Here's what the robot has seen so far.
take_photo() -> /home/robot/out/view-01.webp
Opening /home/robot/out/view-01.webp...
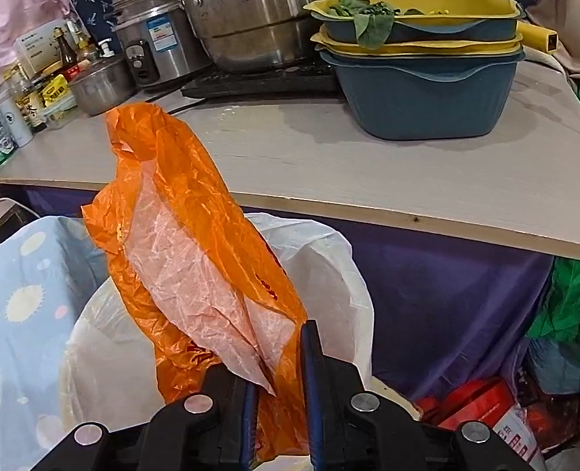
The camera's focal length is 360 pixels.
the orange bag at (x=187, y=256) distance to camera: 3.9 inches
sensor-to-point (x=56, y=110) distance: 31.0 inches
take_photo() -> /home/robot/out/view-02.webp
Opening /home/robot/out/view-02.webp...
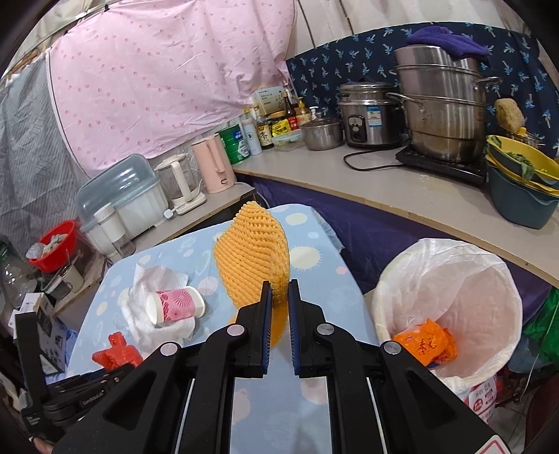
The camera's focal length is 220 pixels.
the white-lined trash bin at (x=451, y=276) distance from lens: 11.8 inches
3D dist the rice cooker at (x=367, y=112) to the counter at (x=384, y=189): 13.9 inches
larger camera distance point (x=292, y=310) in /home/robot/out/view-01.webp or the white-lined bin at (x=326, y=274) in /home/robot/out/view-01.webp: The white-lined bin at (x=326, y=274) in /home/robot/out/view-01.webp
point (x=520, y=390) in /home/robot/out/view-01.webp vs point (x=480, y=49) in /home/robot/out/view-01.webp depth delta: 13.2 inches
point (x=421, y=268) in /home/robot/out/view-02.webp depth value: 12.3 inches
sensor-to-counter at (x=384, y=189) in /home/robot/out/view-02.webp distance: 18.5 inches
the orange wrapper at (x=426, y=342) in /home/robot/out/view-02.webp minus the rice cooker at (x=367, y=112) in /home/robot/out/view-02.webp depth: -13.2 inches
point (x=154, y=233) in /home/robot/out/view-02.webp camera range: 29.4 inches
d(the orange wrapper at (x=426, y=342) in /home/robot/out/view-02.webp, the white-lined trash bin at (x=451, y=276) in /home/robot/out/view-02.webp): 5.1 inches
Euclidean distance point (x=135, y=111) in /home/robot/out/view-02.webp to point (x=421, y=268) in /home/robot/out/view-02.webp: 45.2 inches
